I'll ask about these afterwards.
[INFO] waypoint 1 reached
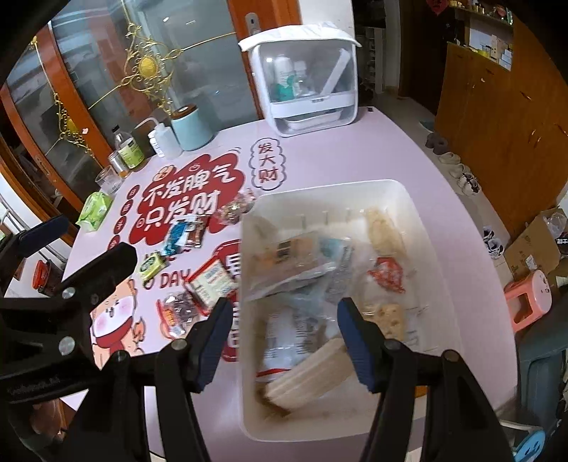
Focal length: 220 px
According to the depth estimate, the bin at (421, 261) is 253 mm from the camera.
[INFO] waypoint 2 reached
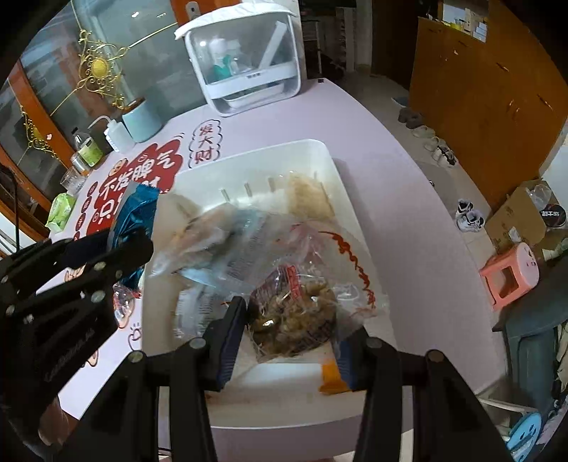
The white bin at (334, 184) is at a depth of 254 mm.
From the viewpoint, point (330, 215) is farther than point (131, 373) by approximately 229 mm.
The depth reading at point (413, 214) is 298 mm.
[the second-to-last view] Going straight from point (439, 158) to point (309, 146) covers 1668 mm.
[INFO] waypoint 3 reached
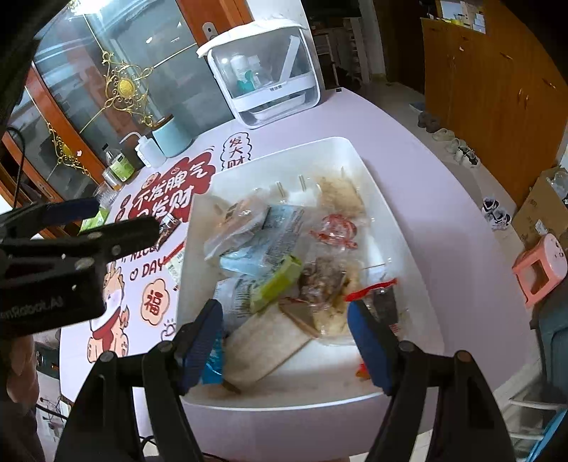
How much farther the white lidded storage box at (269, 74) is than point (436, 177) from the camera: 139 mm.
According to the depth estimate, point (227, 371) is 205 mm from the camera.
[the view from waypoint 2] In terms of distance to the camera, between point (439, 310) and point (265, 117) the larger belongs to point (265, 117).
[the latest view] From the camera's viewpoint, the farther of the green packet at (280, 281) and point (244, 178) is point (244, 178).
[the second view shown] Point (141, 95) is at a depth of 493 mm.
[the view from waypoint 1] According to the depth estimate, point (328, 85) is 435 mm from the camera.
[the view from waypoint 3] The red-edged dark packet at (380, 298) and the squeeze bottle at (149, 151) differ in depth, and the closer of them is the red-edged dark packet.
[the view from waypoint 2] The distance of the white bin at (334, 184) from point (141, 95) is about 751 mm.
